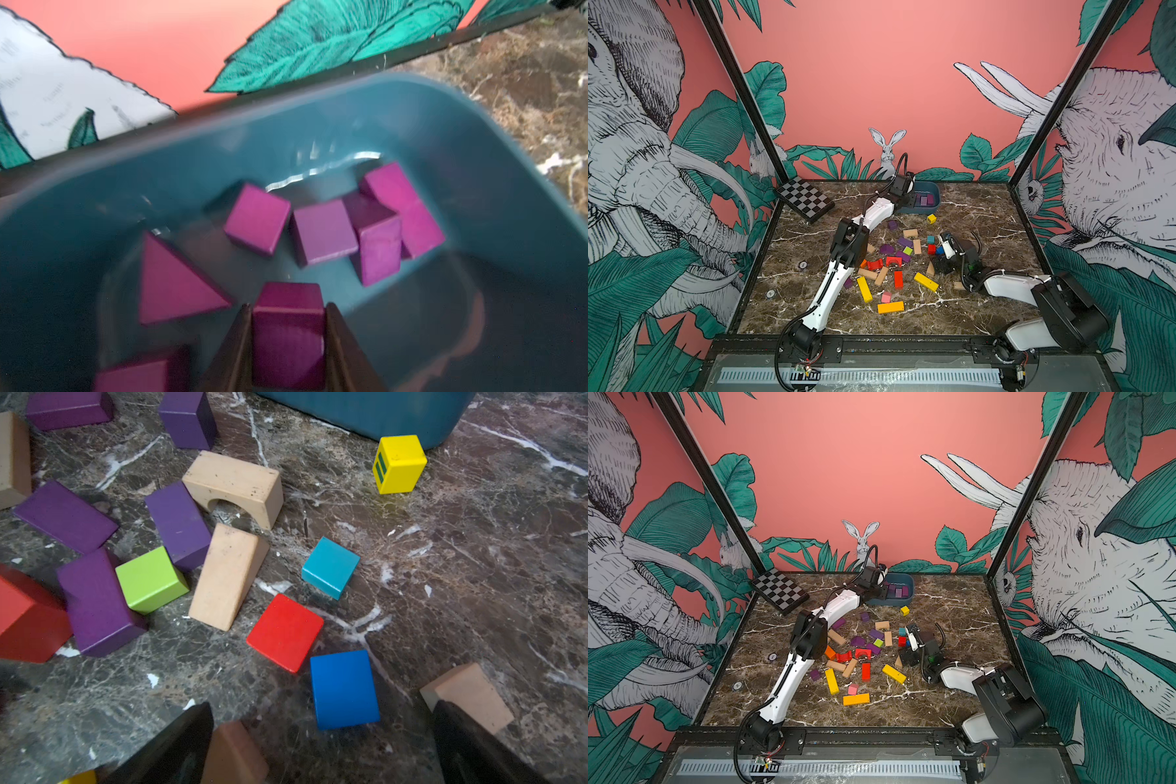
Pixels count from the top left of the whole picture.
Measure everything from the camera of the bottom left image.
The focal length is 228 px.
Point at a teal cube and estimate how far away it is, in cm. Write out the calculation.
Position in the image: (330, 566)
Opposite edges: (310, 556), (349, 579)
Apparent span = sqrt((349 - 310)^2 + (579 - 556)^2) = 45 px
True span: about 3.0 cm
Distance = focal length * true span / apparent span = 228 * 3.0 / 45 = 15.2 cm
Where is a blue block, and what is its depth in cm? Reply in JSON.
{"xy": [342, 690], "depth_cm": 10.6}
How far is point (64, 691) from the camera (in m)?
0.128
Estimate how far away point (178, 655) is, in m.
0.138
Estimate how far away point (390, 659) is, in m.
0.142
